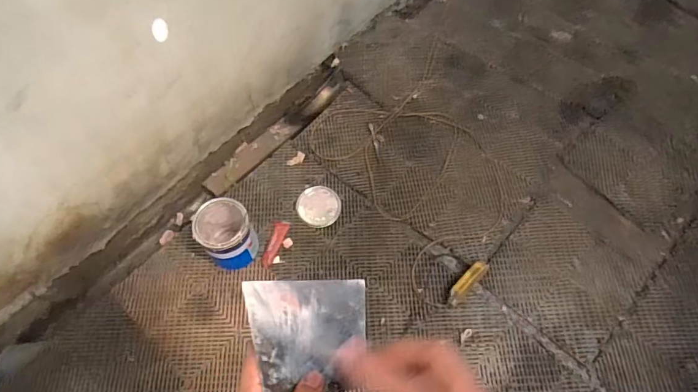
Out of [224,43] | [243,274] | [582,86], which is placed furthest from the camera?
[582,86]

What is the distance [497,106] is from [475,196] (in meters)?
0.393

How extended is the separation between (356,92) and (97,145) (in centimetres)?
92.6

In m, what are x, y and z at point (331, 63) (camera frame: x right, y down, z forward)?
(-0.071, -0.540, 1.877)

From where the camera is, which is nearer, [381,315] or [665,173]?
[381,315]

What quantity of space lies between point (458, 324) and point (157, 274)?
0.978 m

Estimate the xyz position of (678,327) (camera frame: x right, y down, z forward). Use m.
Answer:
(1.015, 0.408, 1.427)

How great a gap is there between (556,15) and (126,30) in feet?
5.451

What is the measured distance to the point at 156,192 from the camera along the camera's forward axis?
1.610 meters

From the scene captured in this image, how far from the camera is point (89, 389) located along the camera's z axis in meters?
1.359

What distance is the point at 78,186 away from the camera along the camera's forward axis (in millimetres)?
1344

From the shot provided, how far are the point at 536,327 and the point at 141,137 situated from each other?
1.359 metres

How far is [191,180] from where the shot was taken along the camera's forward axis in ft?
5.734

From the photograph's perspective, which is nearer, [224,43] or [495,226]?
[224,43]

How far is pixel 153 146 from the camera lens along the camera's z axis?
1.473m

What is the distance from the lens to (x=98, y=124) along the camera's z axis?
1.267 metres

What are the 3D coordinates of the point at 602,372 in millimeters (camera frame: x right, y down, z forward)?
(756, 527, 1384)

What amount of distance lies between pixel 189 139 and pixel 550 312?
1.323 m

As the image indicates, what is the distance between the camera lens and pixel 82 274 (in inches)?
63.51

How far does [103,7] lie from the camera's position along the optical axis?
1.080 m

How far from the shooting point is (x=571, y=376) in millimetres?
1387

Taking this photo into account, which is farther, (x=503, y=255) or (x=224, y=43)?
(x=503, y=255)

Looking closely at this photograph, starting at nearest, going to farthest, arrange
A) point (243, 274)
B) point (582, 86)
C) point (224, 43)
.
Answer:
point (224, 43)
point (243, 274)
point (582, 86)
